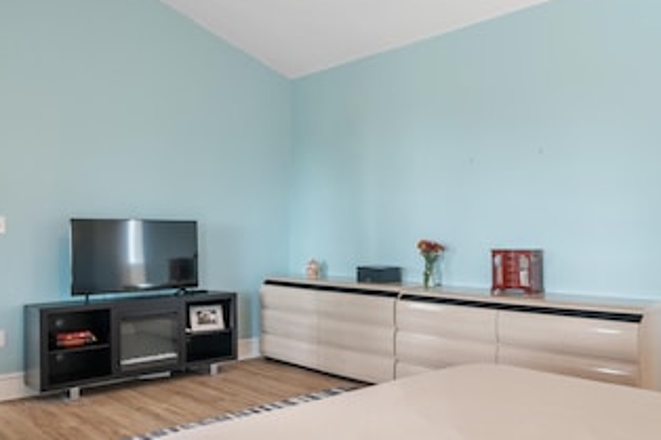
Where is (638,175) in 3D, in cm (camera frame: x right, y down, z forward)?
(177, -25, 321)

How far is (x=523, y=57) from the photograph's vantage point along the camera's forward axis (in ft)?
12.6

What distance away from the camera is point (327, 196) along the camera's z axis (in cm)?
544

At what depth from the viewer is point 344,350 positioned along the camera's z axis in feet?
14.8

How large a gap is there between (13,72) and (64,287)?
5.03 feet

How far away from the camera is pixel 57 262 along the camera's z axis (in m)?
4.64

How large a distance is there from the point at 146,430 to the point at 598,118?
3.18m

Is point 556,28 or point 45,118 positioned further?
point 45,118

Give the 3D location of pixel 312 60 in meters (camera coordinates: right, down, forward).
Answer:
(-0.12, -1.40, 5.36)

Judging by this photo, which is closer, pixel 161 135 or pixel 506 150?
pixel 506 150

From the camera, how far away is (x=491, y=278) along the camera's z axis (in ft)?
13.1

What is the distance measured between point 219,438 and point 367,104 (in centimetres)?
389

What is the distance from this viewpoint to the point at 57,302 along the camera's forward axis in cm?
461

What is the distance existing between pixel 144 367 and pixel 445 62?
3.14 m

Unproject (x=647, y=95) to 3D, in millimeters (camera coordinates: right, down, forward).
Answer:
(1794, -703, 3173)

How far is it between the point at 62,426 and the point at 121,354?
82 cm

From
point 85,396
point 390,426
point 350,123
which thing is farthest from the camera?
point 350,123

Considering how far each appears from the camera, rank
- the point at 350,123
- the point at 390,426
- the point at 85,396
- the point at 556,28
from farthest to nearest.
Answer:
1. the point at 350,123
2. the point at 85,396
3. the point at 556,28
4. the point at 390,426

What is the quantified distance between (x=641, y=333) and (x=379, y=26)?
2.93m

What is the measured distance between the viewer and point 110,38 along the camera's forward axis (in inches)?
192

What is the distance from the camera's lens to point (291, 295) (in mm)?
5033

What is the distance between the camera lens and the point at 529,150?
12.4 feet

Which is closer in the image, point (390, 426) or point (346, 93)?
point (390, 426)
